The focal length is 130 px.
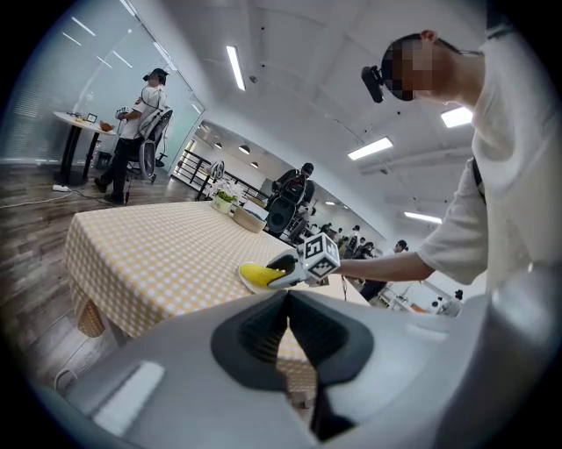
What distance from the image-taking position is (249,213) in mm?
793

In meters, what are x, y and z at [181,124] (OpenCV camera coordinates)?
(-2.693, -2.649, 2.471)

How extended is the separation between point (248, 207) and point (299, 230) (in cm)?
276.6

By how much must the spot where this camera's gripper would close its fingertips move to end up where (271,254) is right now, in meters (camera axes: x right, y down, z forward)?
(-0.063, 0.093, 0.507)

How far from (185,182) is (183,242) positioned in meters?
4.287

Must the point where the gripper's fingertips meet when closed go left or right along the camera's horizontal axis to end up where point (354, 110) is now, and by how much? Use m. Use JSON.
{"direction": "right", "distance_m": 1.562}

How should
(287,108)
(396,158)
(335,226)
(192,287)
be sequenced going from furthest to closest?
(335,226), (287,108), (396,158), (192,287)

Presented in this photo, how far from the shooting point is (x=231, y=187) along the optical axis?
71.6cm

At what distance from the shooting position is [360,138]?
2146mm

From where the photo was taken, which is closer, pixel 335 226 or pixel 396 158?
pixel 396 158

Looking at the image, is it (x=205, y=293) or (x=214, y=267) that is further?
(x=214, y=267)

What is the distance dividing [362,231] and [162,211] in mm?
5794

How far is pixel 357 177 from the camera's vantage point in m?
3.970

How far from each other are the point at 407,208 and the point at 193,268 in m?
5.736

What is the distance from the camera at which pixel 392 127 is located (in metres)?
1.914

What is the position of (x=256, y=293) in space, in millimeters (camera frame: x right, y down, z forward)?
(-66, 171, 302)

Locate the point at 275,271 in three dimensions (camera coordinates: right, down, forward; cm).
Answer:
(-2.3, 13.7, 36.9)

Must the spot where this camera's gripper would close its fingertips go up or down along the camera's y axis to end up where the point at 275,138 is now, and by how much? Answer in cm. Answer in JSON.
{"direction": "up", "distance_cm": 258.6}

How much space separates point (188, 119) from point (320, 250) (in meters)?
4.547

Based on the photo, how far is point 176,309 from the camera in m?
0.153

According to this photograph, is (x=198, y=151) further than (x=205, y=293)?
Yes

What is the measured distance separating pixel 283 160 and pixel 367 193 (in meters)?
3.096

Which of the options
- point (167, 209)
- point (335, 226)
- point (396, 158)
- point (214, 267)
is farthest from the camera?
point (335, 226)

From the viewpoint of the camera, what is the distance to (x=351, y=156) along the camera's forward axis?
8.487ft

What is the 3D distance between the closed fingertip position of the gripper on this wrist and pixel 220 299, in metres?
0.205

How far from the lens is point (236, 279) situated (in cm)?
31.9

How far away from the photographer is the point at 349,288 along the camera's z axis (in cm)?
78.0
